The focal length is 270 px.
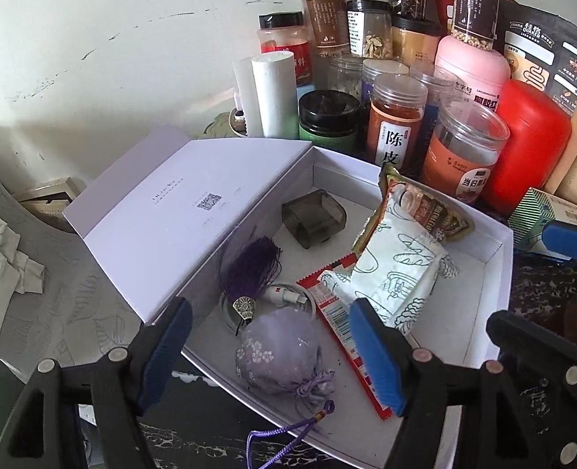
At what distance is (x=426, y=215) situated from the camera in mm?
214

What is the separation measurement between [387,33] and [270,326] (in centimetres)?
37.2

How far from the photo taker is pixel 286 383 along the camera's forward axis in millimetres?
163

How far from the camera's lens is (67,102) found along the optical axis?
38.4 centimetres

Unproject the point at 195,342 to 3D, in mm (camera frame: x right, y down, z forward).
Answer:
(-79, 95, 215)

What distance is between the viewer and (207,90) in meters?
0.414

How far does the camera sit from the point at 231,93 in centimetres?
42.2

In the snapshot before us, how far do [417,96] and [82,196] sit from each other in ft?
1.482

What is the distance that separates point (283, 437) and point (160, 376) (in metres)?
0.154

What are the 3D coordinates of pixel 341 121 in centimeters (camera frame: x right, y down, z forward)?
(6.1, -12.7, 28.6)

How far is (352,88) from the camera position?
344 millimetres

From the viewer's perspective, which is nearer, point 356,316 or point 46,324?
point 356,316

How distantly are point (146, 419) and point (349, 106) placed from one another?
387 millimetres

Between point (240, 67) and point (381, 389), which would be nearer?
point (381, 389)

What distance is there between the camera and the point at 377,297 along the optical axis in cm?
17.9

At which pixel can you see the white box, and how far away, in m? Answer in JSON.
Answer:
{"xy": [498, 258], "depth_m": 0.207}

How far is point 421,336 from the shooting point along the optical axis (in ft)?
0.674

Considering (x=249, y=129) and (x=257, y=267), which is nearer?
(x=257, y=267)
